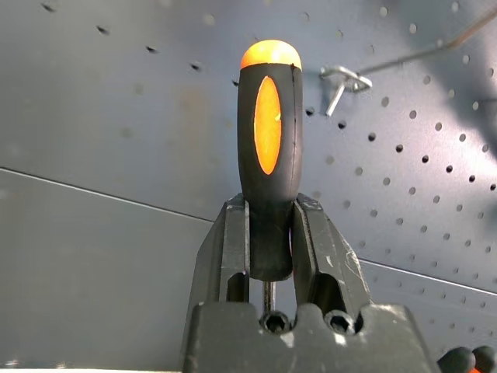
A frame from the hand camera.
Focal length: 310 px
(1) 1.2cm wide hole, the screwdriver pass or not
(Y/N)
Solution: N
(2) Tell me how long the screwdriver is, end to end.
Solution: 8.9cm
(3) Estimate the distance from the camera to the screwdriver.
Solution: 11.1cm
